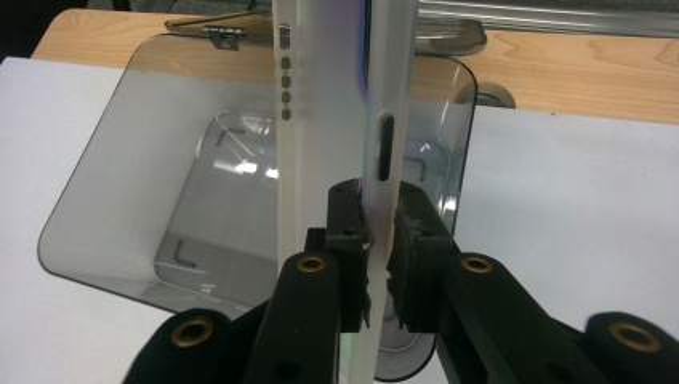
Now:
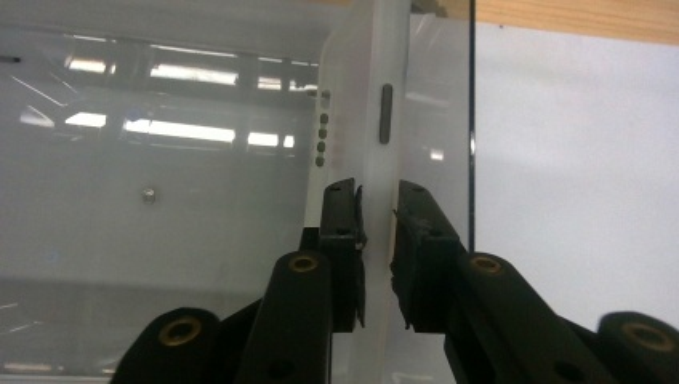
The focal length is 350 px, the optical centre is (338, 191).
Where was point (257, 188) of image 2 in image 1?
hidden
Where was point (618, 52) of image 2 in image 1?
[673, 135]
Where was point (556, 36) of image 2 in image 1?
[604, 121]
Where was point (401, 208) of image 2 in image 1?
on the gripper
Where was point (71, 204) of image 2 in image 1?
[231, 216]
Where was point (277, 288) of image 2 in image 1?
on the gripper
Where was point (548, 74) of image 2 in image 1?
[592, 152]
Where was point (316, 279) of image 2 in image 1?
on the gripper
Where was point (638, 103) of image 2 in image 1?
out of view
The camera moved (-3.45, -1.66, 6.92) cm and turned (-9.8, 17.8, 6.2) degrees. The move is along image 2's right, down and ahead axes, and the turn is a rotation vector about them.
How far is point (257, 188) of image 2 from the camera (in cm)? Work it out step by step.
Match in image 1: hidden, so can't triangulate
Depth ≈ 17.7 cm
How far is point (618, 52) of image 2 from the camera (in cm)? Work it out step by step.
Match in image 1: (673, 135)
Lens distortion: small
Corrected for the turn = (673, 135) rotated by (9.8, -17.8, -6.2) degrees = (509, 63)
Disparity in x = 509 - 618 = -109 px
Pixels from centre = 509 - 338 = 171 px
Depth = (focal length · move right - pixels from centre · move ahead) / disparity = (350 · (-3.45) - 171 · 6.92) / (-109) = (-1207.5 - 1183.32) / (-109) = -2390.82 / (-109) = 21.9 cm
